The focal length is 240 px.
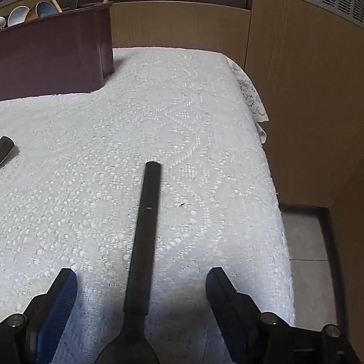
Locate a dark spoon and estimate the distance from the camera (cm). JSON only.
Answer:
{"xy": [138, 295], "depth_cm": 10.7}

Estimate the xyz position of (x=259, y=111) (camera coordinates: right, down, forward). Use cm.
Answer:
(14.5, -13.1, 41.1)

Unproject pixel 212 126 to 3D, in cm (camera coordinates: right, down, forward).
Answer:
(3.0, -5.2, 21.7)

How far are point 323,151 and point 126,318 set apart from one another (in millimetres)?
617

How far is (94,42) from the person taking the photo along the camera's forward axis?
21.7 centimetres

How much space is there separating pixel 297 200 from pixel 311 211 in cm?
21.0

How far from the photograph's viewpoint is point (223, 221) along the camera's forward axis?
14.7cm

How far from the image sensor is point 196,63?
1.101ft

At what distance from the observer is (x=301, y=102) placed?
1.495ft

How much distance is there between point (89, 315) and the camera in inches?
3.96

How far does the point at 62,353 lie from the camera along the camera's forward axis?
84mm

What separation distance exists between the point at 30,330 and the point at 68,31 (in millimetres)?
262

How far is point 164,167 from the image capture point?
17.5 centimetres

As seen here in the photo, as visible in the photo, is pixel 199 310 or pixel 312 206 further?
pixel 312 206

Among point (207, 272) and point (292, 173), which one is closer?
point (207, 272)

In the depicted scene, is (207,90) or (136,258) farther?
(207,90)

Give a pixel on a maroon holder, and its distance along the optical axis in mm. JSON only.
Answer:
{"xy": [49, 59], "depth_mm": 217}

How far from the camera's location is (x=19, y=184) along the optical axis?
6.05 inches

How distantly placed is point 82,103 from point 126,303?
0.214m
